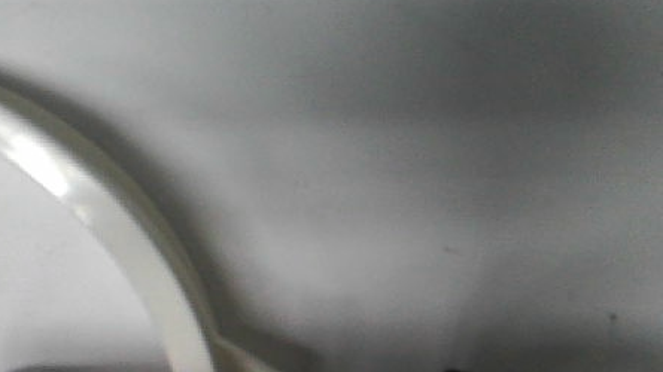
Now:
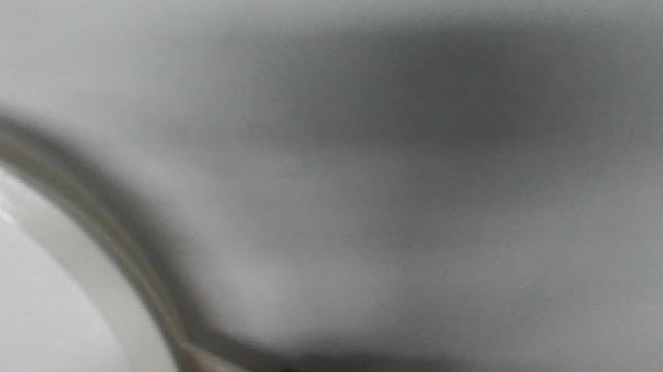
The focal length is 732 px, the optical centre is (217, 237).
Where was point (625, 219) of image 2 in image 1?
out of view
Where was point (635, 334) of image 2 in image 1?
out of view
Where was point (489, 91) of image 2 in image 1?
out of view
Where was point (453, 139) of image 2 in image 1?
out of view
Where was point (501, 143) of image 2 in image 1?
out of view
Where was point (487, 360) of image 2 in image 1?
out of view
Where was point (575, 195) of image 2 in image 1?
out of view
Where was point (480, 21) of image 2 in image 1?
out of view
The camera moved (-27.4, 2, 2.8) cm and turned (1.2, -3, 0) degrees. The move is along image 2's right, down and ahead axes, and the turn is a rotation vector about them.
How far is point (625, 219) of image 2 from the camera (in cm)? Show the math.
Match in image 1: out of view, so can't triangulate
Depth by eye ≈ 11.3 cm
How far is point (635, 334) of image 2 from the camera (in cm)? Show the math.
Match in image 1: out of view, so can't triangulate
Depth by eye ≈ 11.6 cm
